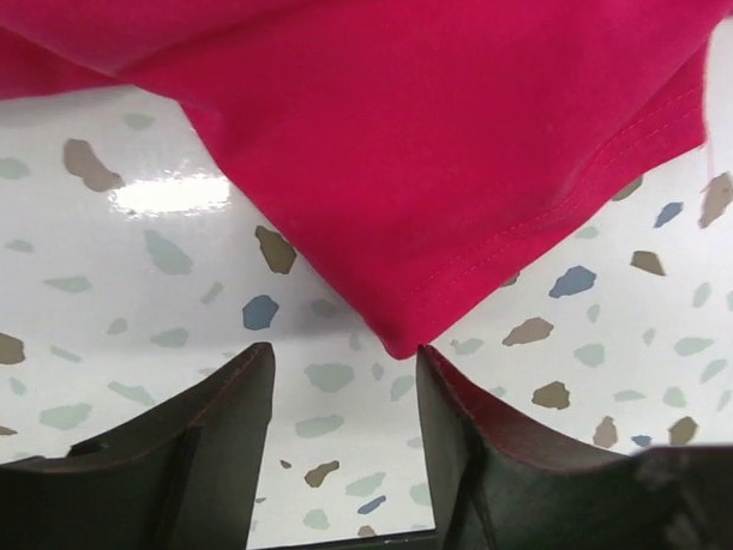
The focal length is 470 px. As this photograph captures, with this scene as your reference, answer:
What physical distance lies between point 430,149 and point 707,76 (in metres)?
0.095

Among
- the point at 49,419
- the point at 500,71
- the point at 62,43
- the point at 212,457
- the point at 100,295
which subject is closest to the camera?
the point at 212,457

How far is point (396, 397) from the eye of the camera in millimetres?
197

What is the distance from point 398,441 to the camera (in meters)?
0.208

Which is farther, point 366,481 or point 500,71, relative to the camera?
point 366,481

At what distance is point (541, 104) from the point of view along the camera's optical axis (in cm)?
14.4

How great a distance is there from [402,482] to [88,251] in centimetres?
16.6

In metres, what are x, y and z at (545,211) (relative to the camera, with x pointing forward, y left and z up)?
(0.164, -0.063, 0.022)

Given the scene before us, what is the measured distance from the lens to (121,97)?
0.452 ft

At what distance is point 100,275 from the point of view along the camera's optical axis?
0.527 feet

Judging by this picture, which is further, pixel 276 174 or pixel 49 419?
pixel 49 419

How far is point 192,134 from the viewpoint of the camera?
144 mm

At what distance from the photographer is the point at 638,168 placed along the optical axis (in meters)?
0.159

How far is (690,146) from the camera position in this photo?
15.7 centimetres

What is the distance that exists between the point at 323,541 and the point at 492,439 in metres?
0.194

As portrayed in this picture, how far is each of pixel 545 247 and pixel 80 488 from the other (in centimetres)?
15.8

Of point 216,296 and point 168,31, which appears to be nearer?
point 168,31

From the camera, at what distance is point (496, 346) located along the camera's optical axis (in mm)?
191

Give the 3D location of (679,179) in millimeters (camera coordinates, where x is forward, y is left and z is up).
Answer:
(167, -113, 35)

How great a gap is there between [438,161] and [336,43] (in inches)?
1.87

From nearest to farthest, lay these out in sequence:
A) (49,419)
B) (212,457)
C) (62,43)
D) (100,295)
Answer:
(212,457)
(62,43)
(100,295)
(49,419)

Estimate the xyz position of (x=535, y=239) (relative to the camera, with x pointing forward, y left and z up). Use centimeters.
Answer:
(16.8, -6.1, 1.3)

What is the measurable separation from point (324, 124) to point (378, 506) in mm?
180
